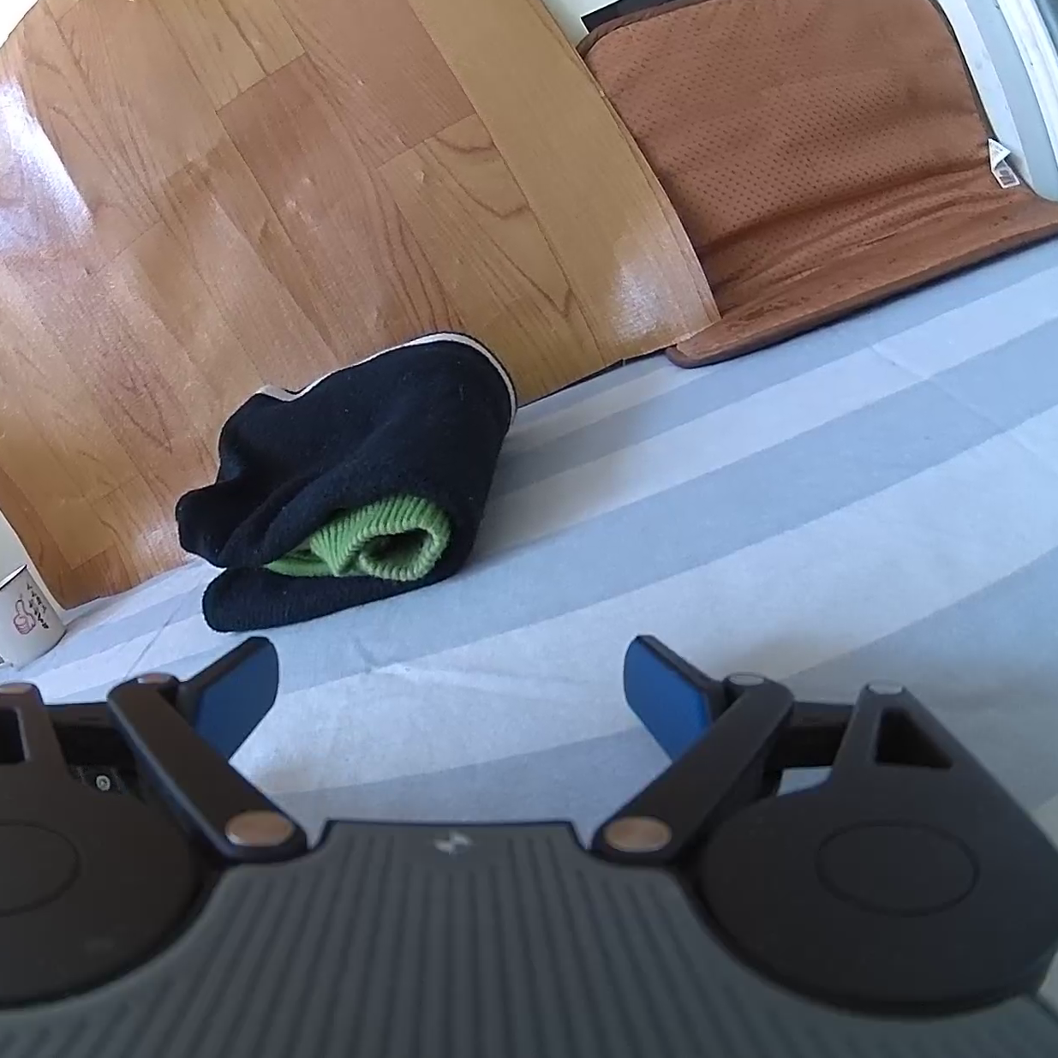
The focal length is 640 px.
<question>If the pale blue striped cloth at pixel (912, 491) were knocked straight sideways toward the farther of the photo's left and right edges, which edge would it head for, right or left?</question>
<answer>left</answer>
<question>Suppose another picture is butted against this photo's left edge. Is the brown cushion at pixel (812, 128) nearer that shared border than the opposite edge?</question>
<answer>no</answer>
